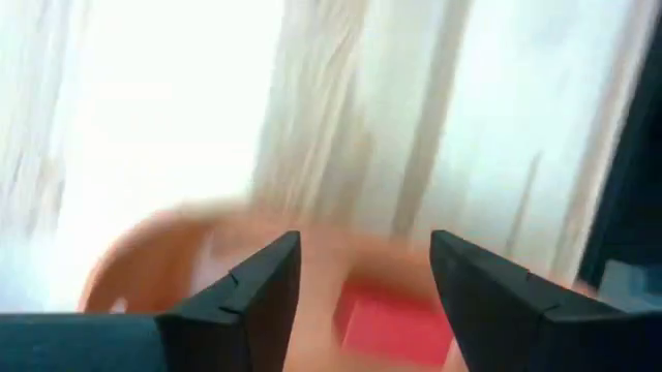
What's the depth to the red block at pixel x=388, y=326?
The red block at pixel x=388, y=326 sits about 178 mm away.
Are the camera and the spot at x=207, y=153 less than 240 mm apart? Return a boolean.
True
What's the depth of the spot at x=356, y=166 in this frame?
Around 196 mm.
